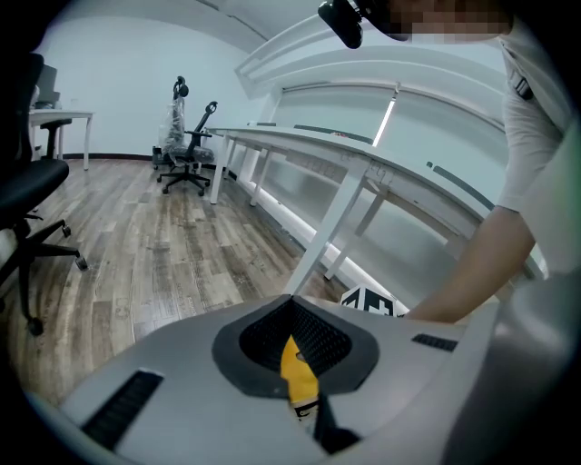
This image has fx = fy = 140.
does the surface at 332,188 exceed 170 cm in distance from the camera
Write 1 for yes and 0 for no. 0
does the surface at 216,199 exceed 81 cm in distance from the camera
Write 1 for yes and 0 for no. 1
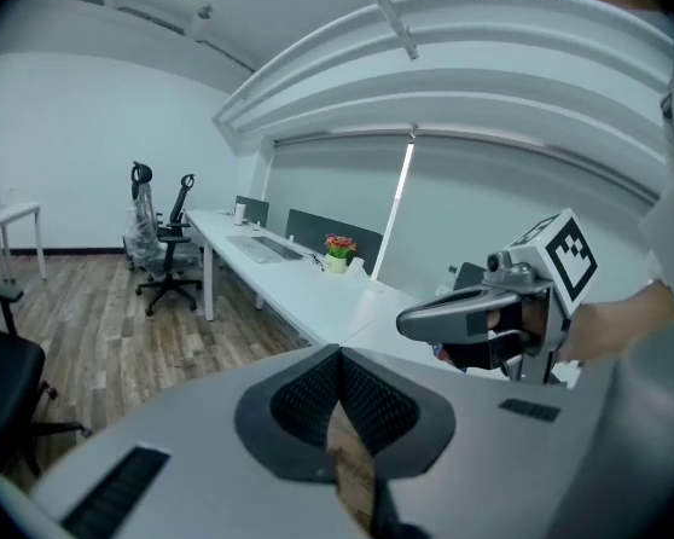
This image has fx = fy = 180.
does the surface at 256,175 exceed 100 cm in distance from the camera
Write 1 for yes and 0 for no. 1
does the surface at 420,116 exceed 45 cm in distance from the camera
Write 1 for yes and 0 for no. 1
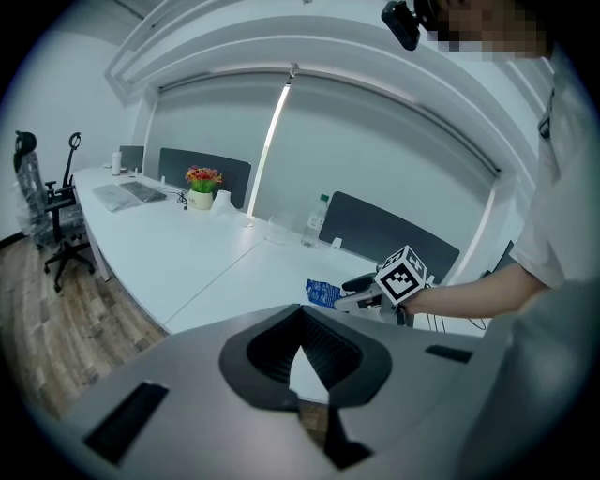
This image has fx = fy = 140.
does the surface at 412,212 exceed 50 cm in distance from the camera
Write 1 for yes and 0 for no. 1
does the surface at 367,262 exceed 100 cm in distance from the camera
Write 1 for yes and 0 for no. 0
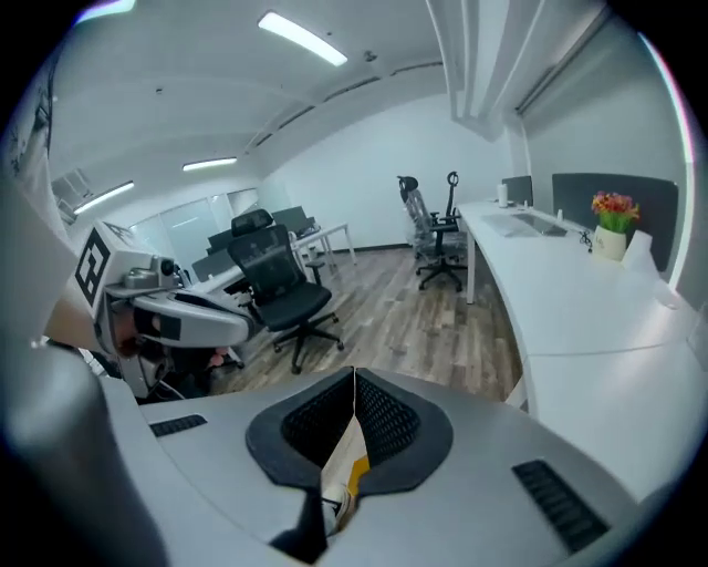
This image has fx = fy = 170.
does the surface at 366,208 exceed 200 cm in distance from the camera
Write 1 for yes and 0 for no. 1
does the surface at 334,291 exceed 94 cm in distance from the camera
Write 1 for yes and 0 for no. 1
